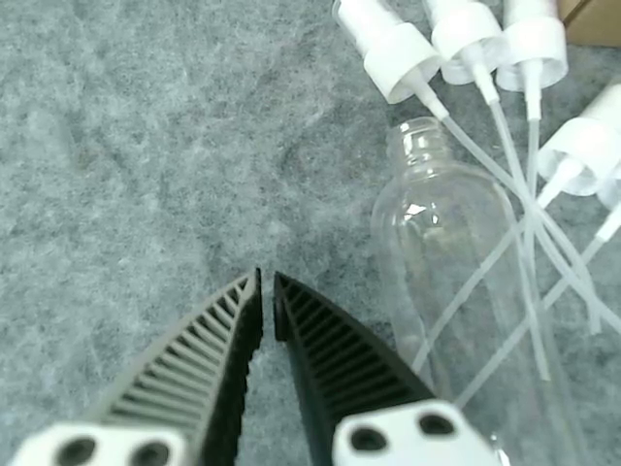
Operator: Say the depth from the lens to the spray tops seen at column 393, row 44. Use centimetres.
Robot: approximately 15.7 centimetres
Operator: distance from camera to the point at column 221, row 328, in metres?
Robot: approximately 0.102 metres
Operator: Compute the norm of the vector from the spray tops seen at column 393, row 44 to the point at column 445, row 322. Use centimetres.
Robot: approximately 9.8 centimetres
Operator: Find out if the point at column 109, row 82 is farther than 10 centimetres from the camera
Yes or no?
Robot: yes
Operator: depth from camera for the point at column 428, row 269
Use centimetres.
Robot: approximately 14.4 centimetres
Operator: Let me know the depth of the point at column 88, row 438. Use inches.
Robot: approximately 2.8 inches
